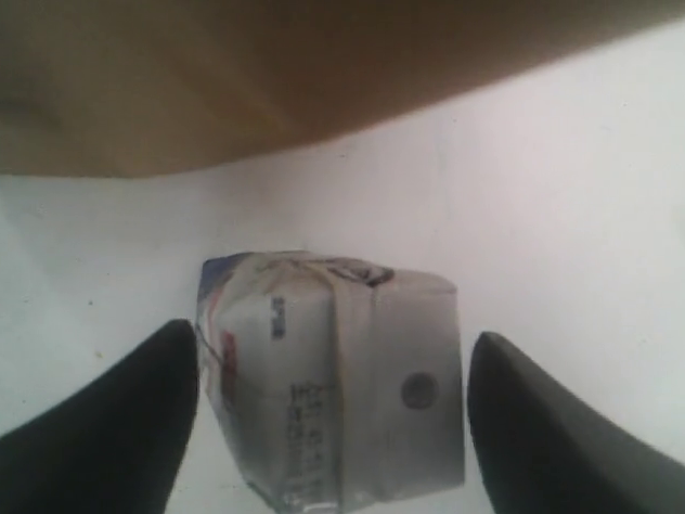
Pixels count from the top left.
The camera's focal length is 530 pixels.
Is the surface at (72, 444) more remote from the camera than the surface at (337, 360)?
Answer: No
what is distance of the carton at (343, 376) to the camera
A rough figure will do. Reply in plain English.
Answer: Approximately 10 centimetres.
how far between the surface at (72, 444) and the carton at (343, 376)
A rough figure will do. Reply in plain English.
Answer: Roughly 4 centimetres.
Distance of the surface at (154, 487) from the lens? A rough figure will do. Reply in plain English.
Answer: 10 centimetres or so.
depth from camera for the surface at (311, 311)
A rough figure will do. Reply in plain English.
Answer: It's roughly 9 centimetres from the lens.
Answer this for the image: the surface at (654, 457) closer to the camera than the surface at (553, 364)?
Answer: Yes
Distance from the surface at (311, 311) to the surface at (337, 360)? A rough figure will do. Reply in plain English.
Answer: Around 1 centimetre, point to point.
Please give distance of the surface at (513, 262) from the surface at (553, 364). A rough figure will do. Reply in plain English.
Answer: 5 centimetres
